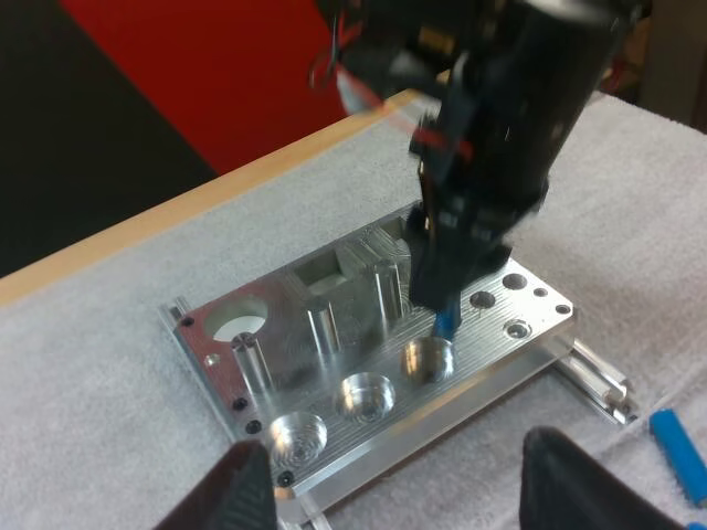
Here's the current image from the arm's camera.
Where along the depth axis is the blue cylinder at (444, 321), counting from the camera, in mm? 467mm
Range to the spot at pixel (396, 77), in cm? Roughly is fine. 29cm
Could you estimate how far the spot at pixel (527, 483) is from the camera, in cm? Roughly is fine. 10cm
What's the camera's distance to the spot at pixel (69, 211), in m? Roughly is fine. 0.98m
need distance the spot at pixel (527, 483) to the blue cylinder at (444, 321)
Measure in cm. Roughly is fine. 36cm
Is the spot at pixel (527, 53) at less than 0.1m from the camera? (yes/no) no
